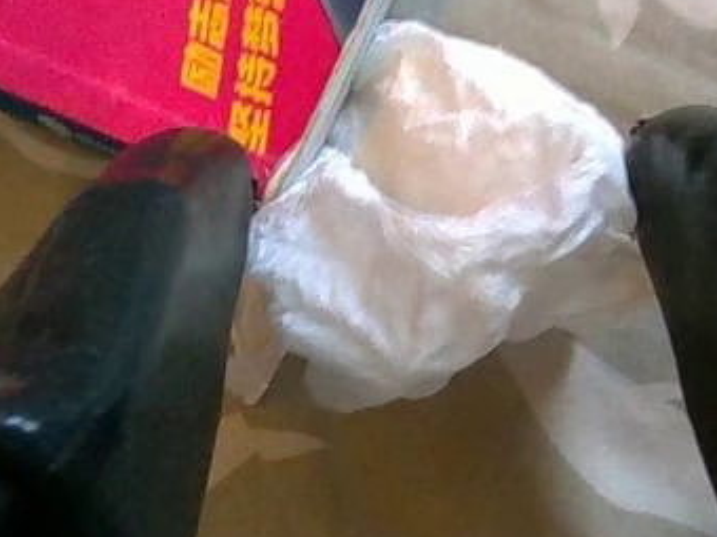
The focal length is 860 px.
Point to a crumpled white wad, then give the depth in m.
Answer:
(439, 232), 0.096 m

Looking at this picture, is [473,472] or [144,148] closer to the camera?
[144,148]

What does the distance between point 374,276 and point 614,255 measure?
1.24 inches

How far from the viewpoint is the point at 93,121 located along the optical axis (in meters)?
0.116

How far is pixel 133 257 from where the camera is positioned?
6.7cm

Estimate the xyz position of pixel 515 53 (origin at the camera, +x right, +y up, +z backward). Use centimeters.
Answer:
(2.2, 3.0, -11.6)

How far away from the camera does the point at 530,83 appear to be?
0.110m

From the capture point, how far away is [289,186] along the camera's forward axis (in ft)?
0.348

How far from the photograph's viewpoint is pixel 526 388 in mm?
115

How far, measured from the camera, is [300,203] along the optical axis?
4.09 inches

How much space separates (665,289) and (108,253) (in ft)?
0.208

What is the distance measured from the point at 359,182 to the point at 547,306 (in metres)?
0.028

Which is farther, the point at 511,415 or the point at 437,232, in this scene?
the point at 511,415

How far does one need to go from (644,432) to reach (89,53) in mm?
91

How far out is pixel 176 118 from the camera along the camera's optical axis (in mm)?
113

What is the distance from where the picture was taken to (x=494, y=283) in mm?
95

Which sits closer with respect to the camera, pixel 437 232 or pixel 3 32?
pixel 437 232

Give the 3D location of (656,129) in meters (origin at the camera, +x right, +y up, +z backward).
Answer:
(0.036, 0.017, -0.101)
